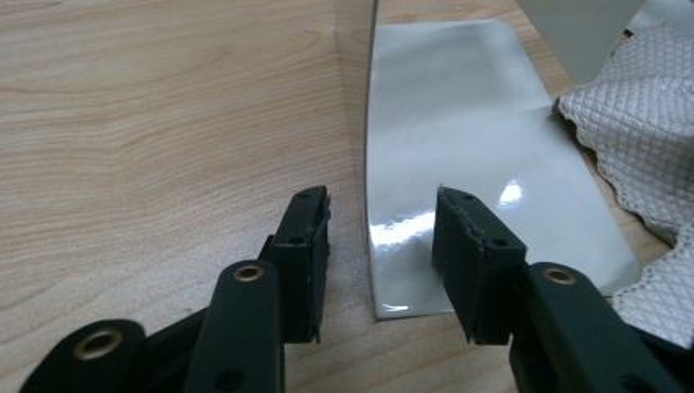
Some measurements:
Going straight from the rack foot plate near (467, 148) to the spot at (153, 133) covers 120 mm.
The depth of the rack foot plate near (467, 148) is 135 mm.
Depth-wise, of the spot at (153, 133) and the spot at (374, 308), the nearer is the spot at (374, 308).
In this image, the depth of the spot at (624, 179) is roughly 129 mm.
